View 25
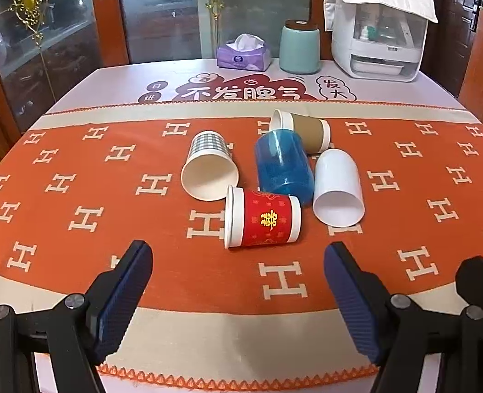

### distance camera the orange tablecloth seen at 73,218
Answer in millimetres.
359

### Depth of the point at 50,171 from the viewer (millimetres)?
430

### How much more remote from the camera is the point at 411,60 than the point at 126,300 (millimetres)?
536

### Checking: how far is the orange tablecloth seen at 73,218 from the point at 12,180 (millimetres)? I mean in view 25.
213

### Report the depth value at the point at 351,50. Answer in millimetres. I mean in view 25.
626

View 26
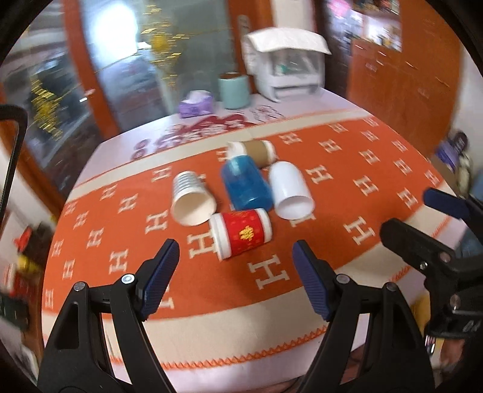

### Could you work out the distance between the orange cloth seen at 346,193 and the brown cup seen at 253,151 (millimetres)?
209

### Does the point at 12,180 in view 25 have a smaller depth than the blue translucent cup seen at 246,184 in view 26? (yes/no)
no

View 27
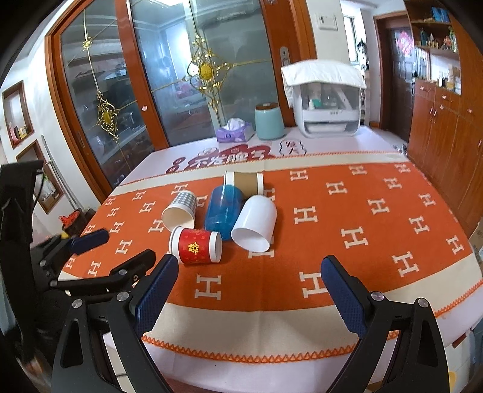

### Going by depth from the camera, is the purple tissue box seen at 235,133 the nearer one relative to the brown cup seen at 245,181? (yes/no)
no

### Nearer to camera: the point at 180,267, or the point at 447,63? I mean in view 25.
point at 180,267

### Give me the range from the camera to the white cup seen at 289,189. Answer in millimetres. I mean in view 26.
275

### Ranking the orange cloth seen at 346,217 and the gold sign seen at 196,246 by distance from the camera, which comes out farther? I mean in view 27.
orange cloth

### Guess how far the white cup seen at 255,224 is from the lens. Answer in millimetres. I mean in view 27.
299

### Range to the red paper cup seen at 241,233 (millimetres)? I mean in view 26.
243

